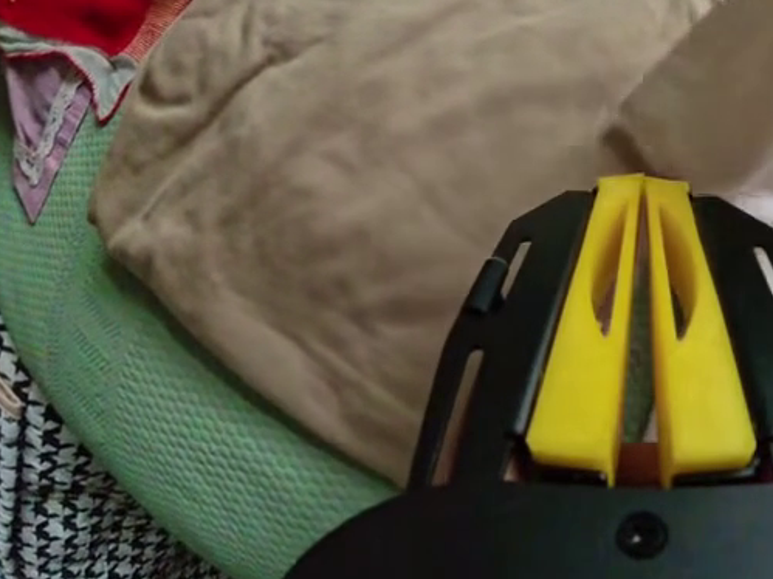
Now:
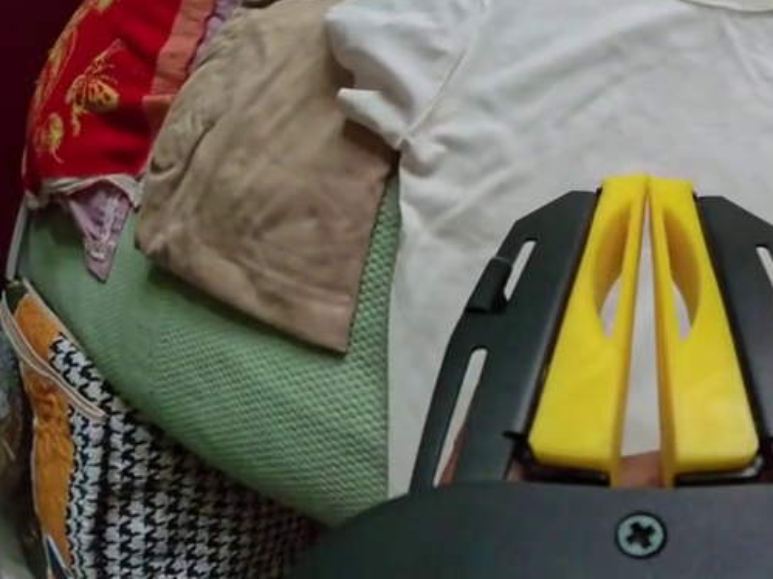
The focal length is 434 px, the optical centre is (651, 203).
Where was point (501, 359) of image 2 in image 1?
on the gripper
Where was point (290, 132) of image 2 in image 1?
[468, 145]
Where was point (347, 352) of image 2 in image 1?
hidden
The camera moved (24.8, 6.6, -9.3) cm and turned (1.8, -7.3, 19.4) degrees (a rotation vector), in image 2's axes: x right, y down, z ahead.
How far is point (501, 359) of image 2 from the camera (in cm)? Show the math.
Same point in image 1: it moves with the camera, so can't triangulate
Depth by eye ≈ 7.3 cm
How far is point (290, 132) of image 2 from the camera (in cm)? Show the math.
Same point in image 1: (468, 145)
Lens distortion: too large to triangulate
Depth by eye ≈ 29.6 cm
